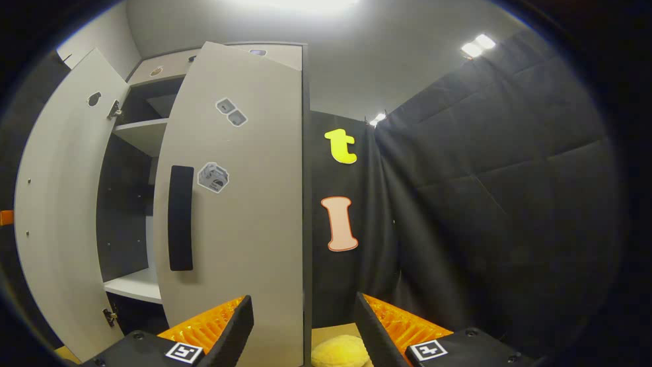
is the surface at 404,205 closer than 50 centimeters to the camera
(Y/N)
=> N.
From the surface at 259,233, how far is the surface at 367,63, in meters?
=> About 1.746 meters apart.
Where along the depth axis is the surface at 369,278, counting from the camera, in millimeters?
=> About 982 millimeters.
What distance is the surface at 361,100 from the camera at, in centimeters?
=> Looks like 153.0 centimeters.
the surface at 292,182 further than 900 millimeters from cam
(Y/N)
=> N.
